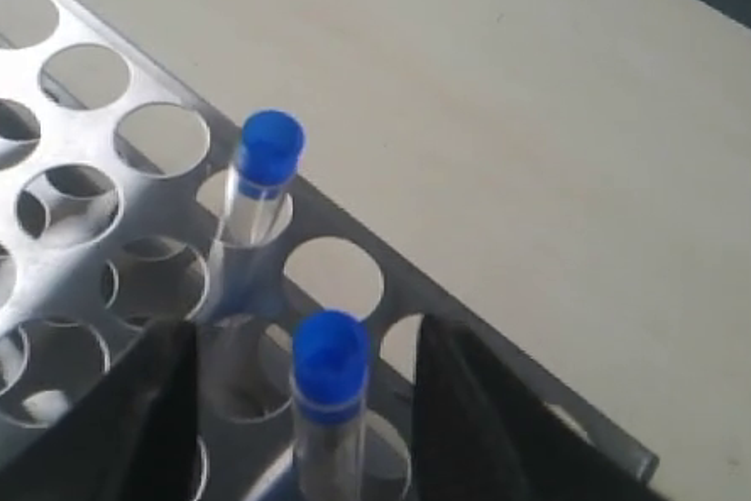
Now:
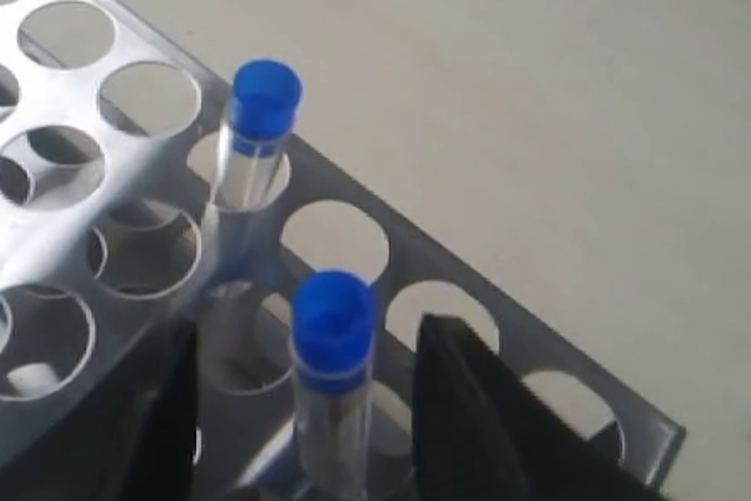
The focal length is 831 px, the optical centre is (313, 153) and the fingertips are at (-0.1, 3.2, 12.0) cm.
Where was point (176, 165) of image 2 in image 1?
[186, 200]
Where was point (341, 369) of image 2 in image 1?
[336, 401]
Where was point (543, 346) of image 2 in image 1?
[527, 377]
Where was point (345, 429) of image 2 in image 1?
[341, 455]
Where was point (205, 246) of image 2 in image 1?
[211, 279]
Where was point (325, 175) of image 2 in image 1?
[325, 212]
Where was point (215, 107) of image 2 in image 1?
[223, 147]
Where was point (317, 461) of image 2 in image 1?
[314, 485]
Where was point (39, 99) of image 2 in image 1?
[58, 137]
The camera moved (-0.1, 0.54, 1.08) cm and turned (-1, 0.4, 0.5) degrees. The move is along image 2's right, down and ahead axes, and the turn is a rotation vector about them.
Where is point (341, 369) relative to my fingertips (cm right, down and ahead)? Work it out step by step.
Match in image 1: (336, 401)
Lens distortion: small
Without the rotation = (336, 401) rotated by (1, -0.4, -0.5) degrees = (332, 385)
Parallax in y = 385 − 369 = 16 px
Pixels from centre = 385 − 153 = 232 px
Depth = (focal length × move down − pixels from centre × move ahead) / parallax = (831 × 0.54 − 232 × 1.08) / 16 = (448.74 − 250.56) / 16 = 198.18 / 16 = 12.4 cm
Right of the camera = (x − centre x) × depth / focal length = (341 − 313) × 12.4 / 831 = 0.4 cm
Down from the camera = (y − centre y) × depth / focal length = (369 − 153) × 12.4 / 831 = 3.2 cm
From the fingertips = (right, down, depth) − fingertips = (0.4, 3.2, 12.4) − (-0.1, 3.2, 12.0) = (0.5, 0.0, 0.4) cm
Would closing now pinch that exact spot? yes
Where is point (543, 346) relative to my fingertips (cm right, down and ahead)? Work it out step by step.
Match in image 1: (527, 377)
Lens distortion: small
Without the rotation = (527, 377) rotated by (1, -0.4, -0.5) degrees = (522, 359)
Parallax in x = 522 − 543 = -21 px
Pixels from centre = 522 − 313 = 209 px
Depth = (focal length × move right − pixels from centre × move ahead) / parallax = (831 × (-0.1) − 209 × 1.08) / (-21) = (-83.1 − 225.72) / (-21) = -308.82 / (-21) = 14.7 cm
Right of the camera = (x − centre x) × depth / focal length = (543 − 313) × 14.7 / 831 = 4.1 cm
Down from the camera = (y − centre y) × depth / focal length = (346 − 153) × 14.7 / 831 = 3.4 cm
From the fingertips = (right, down, depth) − fingertips = (4.1, 3.4, 14.7) − (-0.1, 3.2, 12.0) = (4.2, 0.2, 2.7) cm
Would closing now pinch that exact spot? no
